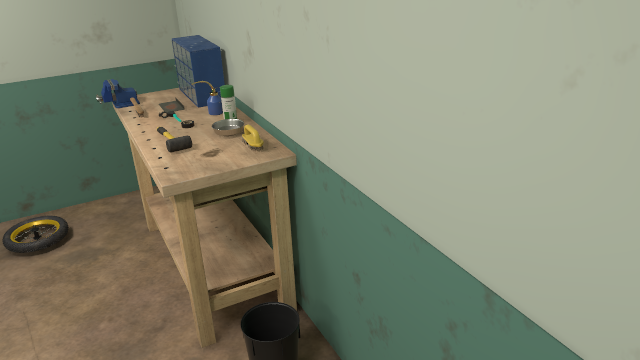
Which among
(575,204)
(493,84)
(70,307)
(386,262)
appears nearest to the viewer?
(575,204)

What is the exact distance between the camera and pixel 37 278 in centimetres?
297.5

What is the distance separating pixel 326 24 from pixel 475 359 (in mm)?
1106

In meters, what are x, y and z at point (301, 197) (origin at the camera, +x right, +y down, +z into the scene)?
(-0.080, 0.075, 2.309)

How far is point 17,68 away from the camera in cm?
327.3

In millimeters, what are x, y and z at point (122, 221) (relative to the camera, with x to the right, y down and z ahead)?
(-1290, 271, 3508)

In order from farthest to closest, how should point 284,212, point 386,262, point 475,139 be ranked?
1. point 284,212
2. point 386,262
3. point 475,139

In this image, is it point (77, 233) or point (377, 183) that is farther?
point (77, 233)

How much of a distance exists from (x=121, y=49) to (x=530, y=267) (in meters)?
3.10

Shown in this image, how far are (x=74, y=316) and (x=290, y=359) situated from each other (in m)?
1.21

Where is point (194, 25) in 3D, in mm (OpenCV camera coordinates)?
(-758, -934, 3245)

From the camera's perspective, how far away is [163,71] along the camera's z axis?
3.68m

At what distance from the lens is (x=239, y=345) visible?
244.3 centimetres

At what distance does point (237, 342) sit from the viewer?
246.0cm

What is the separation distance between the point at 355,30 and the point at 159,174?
3.267 feet

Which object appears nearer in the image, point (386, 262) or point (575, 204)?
point (575, 204)

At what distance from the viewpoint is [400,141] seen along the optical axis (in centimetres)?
151.9

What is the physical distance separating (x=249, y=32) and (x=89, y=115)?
168.8cm

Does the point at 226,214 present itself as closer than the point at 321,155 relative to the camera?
No

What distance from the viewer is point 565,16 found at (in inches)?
37.35

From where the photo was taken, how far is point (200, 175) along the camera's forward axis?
2.09 m

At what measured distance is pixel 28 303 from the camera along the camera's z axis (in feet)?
9.12

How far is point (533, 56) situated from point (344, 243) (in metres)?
1.14
